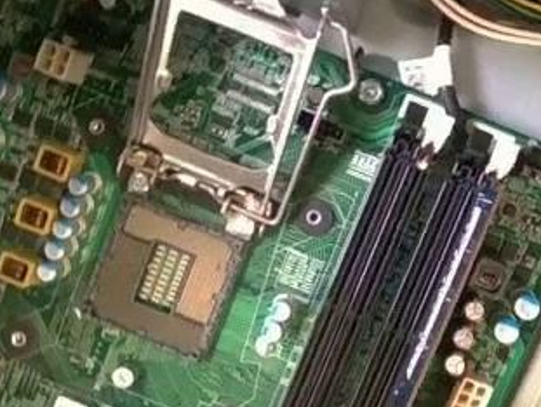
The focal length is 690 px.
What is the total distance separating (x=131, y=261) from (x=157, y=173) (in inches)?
1.22

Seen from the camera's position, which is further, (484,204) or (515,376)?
(515,376)

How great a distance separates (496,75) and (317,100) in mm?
61

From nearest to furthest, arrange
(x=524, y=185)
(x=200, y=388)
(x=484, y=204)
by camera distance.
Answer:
1. (x=484, y=204)
2. (x=524, y=185)
3. (x=200, y=388)

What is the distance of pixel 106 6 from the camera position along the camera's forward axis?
215 mm

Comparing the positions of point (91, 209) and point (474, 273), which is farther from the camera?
point (91, 209)

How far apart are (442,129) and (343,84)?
36 mm

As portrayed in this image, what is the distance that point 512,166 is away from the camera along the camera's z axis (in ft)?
0.660

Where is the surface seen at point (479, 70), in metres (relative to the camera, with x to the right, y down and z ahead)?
(0.068, -0.044, 0.218)

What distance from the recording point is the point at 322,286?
0.731ft

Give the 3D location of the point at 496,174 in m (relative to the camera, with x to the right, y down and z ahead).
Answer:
(0.068, -0.009, 0.199)

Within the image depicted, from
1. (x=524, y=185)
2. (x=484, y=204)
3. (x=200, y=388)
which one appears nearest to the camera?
(x=484, y=204)

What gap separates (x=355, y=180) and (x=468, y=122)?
40 millimetres

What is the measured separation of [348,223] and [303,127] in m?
0.035

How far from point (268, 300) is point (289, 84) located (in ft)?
0.232

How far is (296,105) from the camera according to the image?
0.197m

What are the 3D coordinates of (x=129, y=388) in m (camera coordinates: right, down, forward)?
(-0.046, 0.062, 0.236)

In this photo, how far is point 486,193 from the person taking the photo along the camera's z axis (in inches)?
7.70

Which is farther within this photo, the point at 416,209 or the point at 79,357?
the point at 79,357

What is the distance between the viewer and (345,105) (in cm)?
21.7

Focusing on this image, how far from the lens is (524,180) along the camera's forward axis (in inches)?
8.25

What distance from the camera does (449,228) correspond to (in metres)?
0.209

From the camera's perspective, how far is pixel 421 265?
21.1cm
